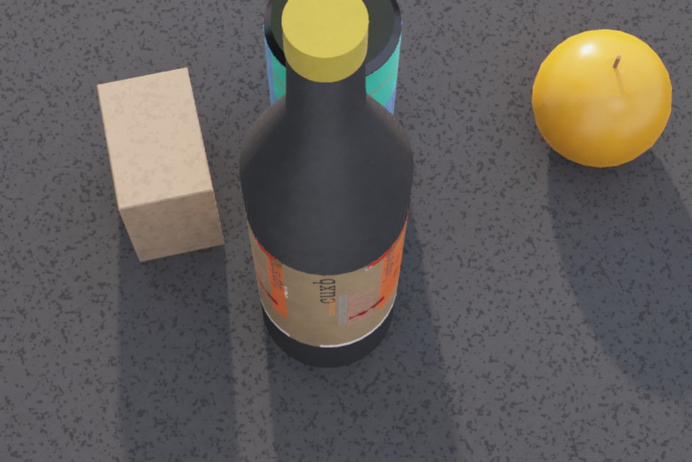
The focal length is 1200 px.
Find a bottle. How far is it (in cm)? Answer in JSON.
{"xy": [326, 193], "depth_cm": 48.6}
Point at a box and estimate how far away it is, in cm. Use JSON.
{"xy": [160, 164], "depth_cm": 64.0}
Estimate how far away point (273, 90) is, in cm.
67.7
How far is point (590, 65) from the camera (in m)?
0.672
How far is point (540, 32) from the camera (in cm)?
76.4
